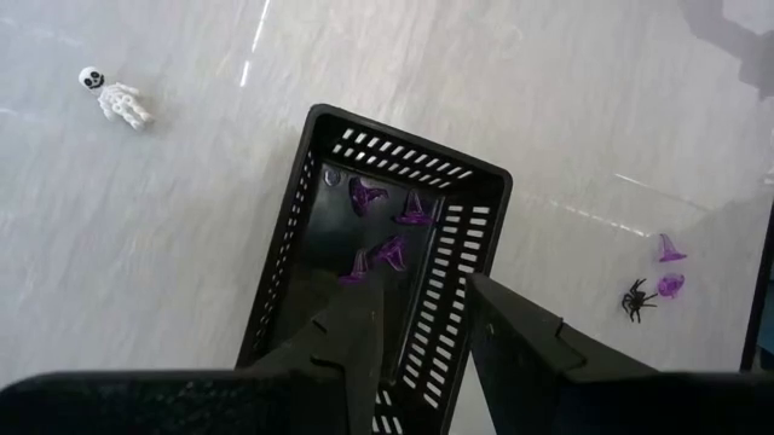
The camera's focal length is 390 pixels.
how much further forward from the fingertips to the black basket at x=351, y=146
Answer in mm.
115 millimetres
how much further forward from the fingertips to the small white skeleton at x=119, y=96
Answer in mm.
106 millimetres
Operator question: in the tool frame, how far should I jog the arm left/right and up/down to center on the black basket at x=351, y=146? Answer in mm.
Left by 32 millimetres, then up by 21 millimetres
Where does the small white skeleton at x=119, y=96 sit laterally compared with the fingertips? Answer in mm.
Left by 146 millimetres
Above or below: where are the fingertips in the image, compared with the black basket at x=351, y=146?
Below
